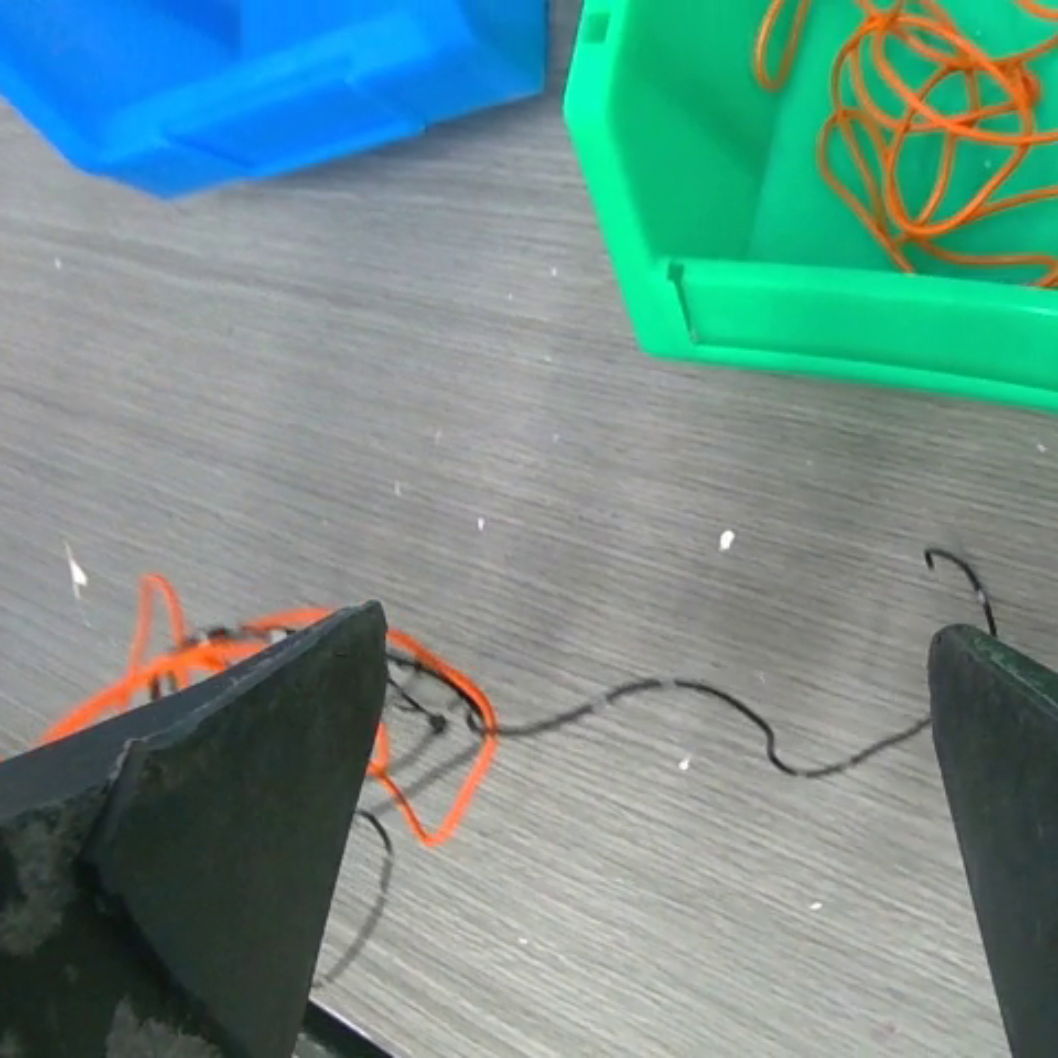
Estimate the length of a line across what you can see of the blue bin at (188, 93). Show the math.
Real span ≈ 15.1 cm
Opposite edges: (5, 98), (521, 98)
Span in pixels = 521 - 5 = 516 px
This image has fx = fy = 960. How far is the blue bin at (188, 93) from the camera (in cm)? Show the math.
Depth = focal length × real span / span in pixels = 960 × 15.1 / 516 = 28.1 cm
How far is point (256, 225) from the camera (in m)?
0.34
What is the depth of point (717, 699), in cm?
25.6
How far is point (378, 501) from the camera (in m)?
0.31
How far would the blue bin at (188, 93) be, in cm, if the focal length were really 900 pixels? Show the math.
Depth = focal length × real span / span in pixels = 900 × 15.1 / 516 = 26.3 cm
